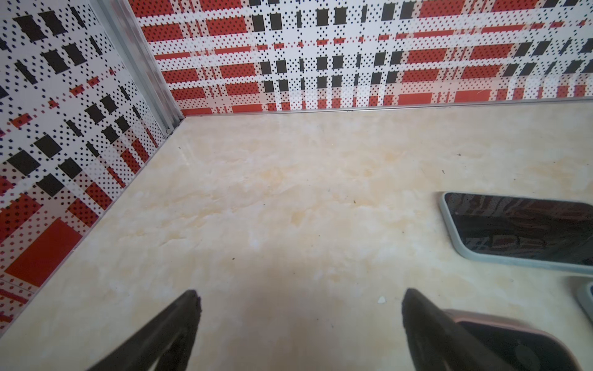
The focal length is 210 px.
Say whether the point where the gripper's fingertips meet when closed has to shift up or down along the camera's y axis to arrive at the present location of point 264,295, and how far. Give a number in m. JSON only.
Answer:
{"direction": "down", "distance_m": 0.042}

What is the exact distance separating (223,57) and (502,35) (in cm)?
50.0

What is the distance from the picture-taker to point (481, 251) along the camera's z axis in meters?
0.185

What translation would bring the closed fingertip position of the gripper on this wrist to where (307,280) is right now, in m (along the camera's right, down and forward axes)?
(0.006, 0.032, 0.096)

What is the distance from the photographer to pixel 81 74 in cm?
30.0

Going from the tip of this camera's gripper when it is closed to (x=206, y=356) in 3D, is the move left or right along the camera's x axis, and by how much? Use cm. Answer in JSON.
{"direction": "left", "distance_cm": 7.1}

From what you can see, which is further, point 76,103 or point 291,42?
point 291,42

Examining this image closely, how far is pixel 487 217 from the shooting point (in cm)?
20.8

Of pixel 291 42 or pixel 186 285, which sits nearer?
pixel 186 285

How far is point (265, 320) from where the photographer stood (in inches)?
6.74

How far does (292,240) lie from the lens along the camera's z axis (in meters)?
0.219

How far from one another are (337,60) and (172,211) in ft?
1.211

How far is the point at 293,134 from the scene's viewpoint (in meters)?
0.357

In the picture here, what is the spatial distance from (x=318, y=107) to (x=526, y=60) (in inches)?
15.42

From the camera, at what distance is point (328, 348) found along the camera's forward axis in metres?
0.156

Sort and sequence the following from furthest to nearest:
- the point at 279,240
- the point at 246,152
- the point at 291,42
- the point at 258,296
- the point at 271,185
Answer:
the point at 291,42, the point at 246,152, the point at 271,185, the point at 279,240, the point at 258,296

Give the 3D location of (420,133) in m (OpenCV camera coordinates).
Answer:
(0.190, -0.075, 0.334)

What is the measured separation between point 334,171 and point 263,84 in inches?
10.08

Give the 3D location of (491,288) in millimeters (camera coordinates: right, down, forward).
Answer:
(160, 82, 175)

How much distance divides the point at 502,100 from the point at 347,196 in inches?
17.05

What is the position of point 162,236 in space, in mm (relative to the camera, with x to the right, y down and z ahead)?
(-156, 56, 235)

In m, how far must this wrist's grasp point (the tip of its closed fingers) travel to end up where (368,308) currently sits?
0.106

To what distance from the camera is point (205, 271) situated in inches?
7.98

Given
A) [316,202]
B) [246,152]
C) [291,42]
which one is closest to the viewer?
[316,202]

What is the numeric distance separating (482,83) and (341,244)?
1.494 feet

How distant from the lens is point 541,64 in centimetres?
39.1

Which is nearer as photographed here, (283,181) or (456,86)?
(283,181)
